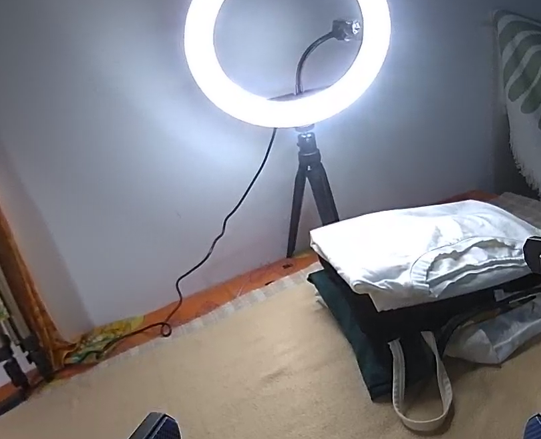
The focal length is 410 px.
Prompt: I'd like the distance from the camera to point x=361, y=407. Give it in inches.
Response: 11.9 in

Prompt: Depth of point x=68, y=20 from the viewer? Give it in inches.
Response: 16.4 in

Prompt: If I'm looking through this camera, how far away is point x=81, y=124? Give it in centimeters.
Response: 46.4 cm

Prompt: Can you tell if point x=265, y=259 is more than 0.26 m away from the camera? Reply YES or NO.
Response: YES

